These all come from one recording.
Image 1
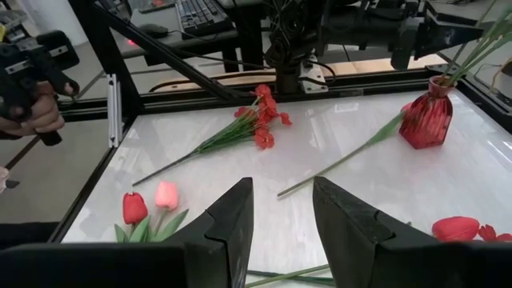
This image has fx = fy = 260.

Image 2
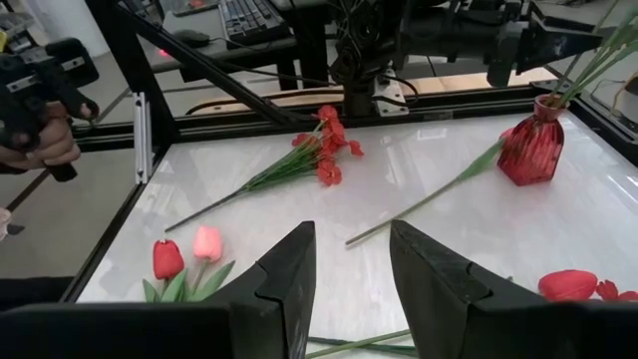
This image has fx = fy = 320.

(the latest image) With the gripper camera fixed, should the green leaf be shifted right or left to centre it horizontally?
right
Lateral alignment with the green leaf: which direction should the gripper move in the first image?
left
